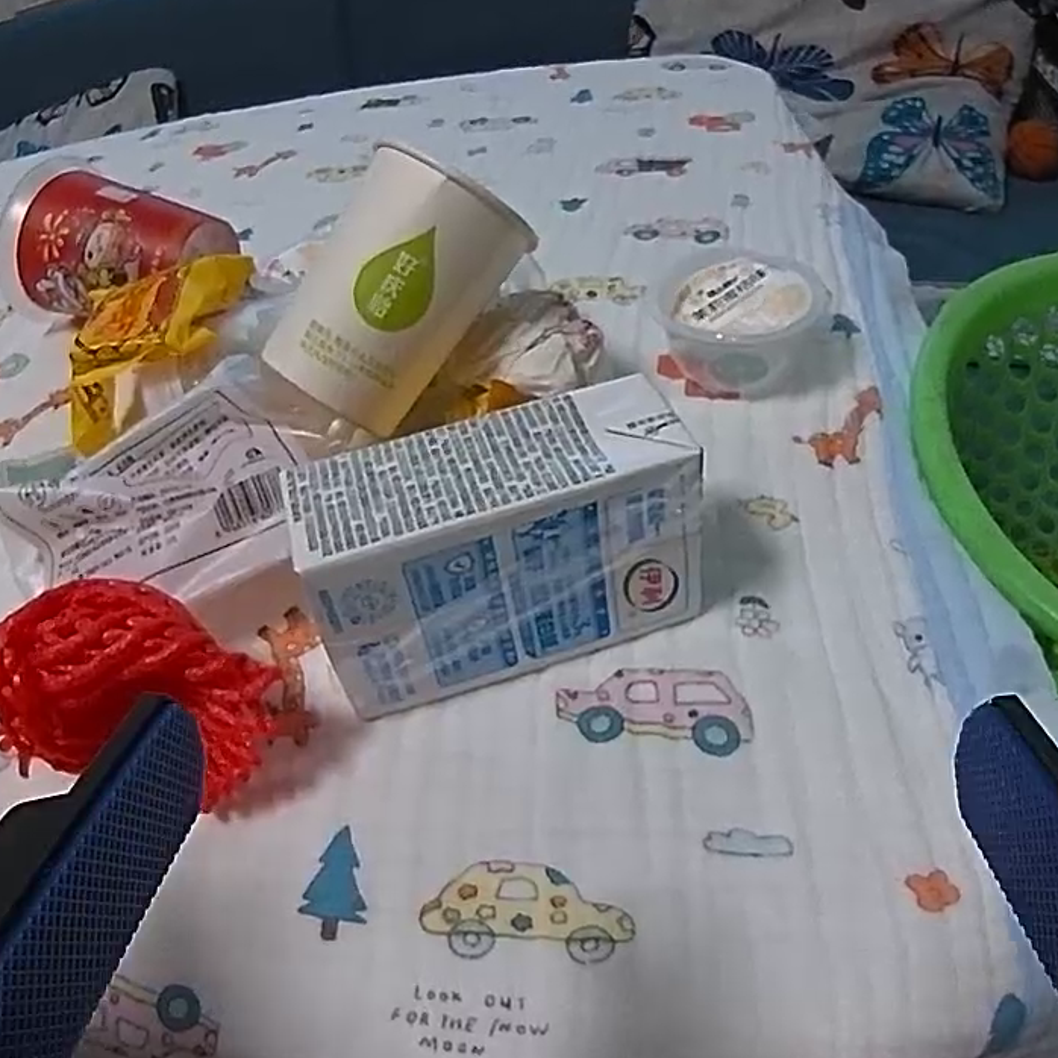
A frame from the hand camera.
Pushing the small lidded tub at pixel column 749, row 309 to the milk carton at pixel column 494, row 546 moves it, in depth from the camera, closer
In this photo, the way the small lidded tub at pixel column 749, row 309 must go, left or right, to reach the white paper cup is left.
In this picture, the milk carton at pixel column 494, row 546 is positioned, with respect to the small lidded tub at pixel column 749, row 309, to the left.
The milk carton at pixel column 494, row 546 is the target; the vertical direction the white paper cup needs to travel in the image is down.
